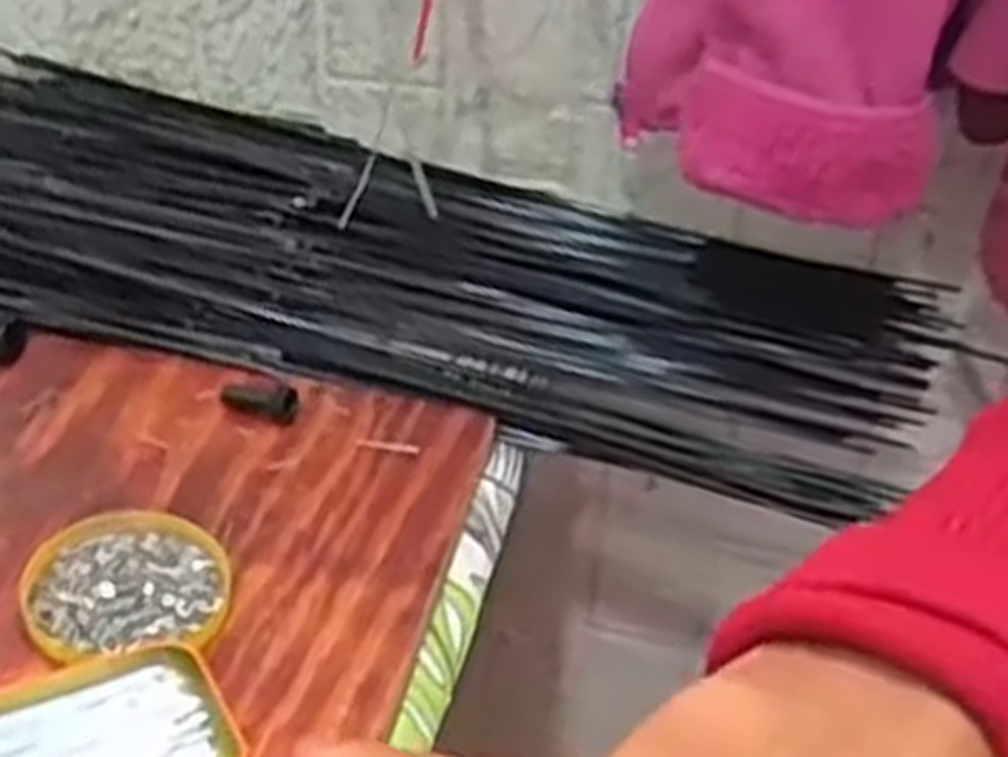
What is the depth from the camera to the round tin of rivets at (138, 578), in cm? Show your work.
Opposite edges: (18, 588), (232, 586)
Actual span across the view ~ 8.8 cm
Span in pixels = sqrt((232 - 18)**2 + (588 - 586)**2) = 214 px
Focal length ~ 1530 px
Depth = focal length * actual span / span in pixels = 1530 * 8.8 / 214 = 62.9 cm
